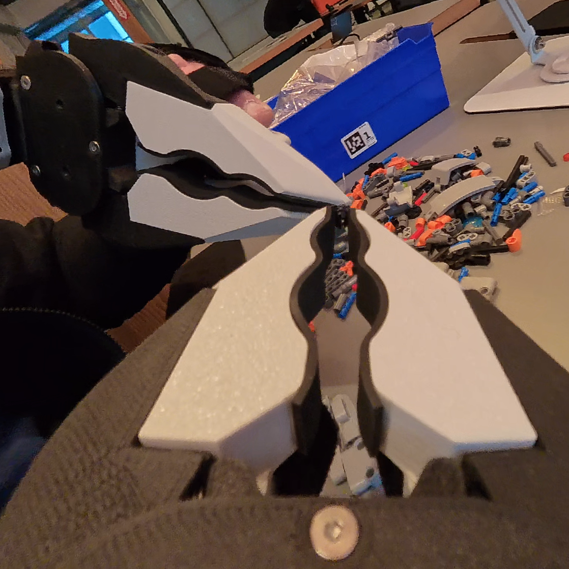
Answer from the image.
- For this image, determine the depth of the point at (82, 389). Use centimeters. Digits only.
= 35.8
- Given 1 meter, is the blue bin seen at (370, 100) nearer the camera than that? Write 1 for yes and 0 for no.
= 1
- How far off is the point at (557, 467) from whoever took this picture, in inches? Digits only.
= 2.3
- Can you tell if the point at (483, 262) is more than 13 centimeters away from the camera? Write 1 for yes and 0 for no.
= 1
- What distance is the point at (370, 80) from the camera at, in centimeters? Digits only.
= 45.3
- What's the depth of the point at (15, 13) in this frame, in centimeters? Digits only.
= 512.0
